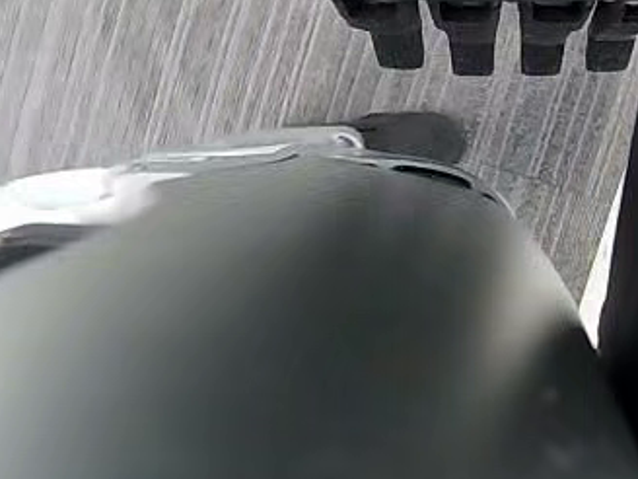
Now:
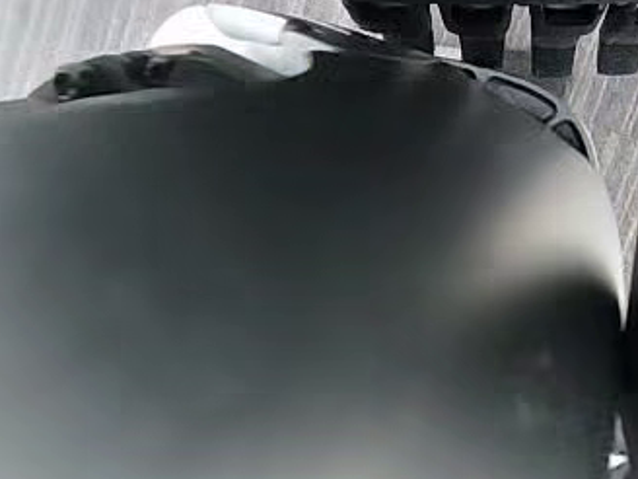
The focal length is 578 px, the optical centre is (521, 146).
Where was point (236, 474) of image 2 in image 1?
out of view
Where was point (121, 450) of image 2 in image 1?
out of view
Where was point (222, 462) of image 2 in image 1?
out of view
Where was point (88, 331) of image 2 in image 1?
out of view
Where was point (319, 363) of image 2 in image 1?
out of view
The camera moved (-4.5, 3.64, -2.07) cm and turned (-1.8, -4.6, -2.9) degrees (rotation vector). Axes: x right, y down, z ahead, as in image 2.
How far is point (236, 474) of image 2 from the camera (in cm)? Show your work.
Match in image 1: out of view, so can't triangulate
Estimated depth ≈ 4.8 cm
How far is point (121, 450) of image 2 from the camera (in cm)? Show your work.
Match in image 1: out of view, so can't triangulate
Estimated depth ≈ 4.6 cm
